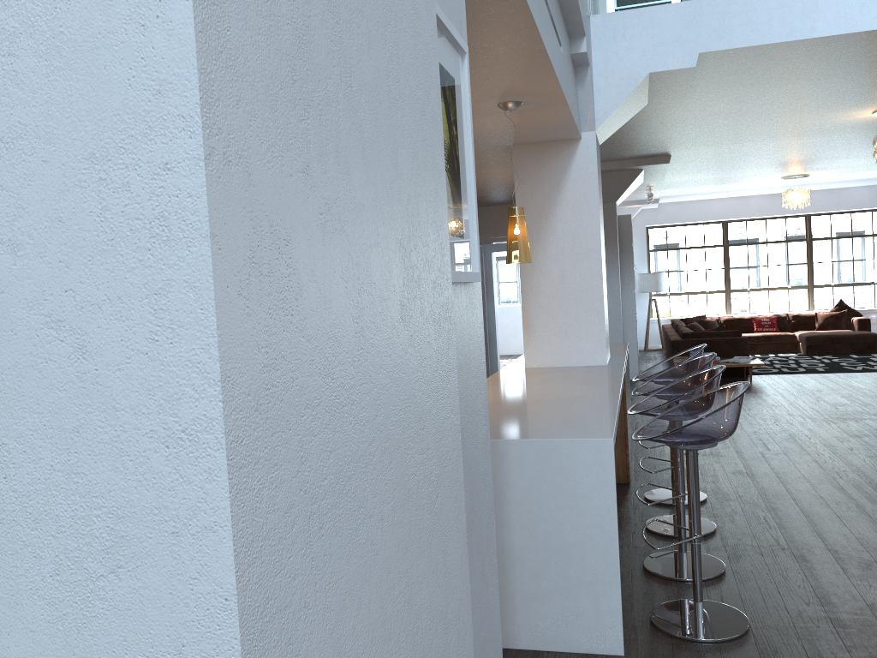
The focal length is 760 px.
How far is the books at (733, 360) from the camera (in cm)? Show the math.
Opposite edges: (719, 360), (751, 359)
Physical span: about 42.8 cm
Apparent span = sqrt((751 - 719)^2 + (360 - 359)^2) = 32 px
Distance = focal length * physical span / apparent span = 760 * 42.8 / 32 = 1016.5 cm
